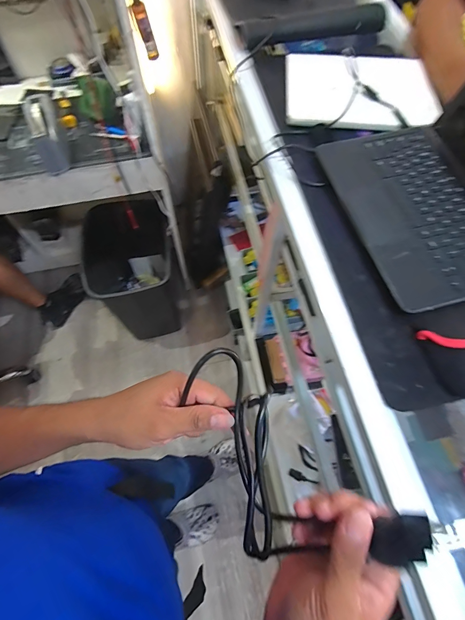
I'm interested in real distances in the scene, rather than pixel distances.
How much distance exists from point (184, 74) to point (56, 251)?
943mm

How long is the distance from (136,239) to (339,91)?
3.465 feet

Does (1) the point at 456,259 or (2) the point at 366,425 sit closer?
(2) the point at 366,425

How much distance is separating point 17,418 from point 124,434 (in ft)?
0.348

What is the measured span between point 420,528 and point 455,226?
382mm

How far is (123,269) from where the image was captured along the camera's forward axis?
60.83 inches

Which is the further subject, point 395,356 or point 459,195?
point 459,195

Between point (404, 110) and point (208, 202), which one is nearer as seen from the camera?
point (404, 110)

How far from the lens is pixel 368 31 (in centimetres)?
67.0

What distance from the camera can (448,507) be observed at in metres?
0.727

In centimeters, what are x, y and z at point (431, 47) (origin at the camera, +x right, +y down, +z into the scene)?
(36.6, -48.3, 59.8)

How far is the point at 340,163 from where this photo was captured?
49.8 centimetres

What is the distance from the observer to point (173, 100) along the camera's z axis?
4.107 ft

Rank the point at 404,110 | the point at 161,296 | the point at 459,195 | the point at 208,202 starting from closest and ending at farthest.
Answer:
the point at 459,195, the point at 404,110, the point at 208,202, the point at 161,296

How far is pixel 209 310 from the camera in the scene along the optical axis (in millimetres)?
1609

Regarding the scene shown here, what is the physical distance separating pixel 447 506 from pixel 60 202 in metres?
1.281

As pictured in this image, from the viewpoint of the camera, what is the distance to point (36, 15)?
2.927ft

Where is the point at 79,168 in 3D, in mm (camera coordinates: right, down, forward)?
(-425, -392, 903)

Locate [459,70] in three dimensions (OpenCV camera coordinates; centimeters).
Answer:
(38.1, -40.2, 54.6)

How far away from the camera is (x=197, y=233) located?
1.291 metres

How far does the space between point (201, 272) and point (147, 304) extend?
0.312 m

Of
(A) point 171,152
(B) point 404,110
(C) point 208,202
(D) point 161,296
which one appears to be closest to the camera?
(B) point 404,110

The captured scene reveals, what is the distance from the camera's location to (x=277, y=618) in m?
0.253
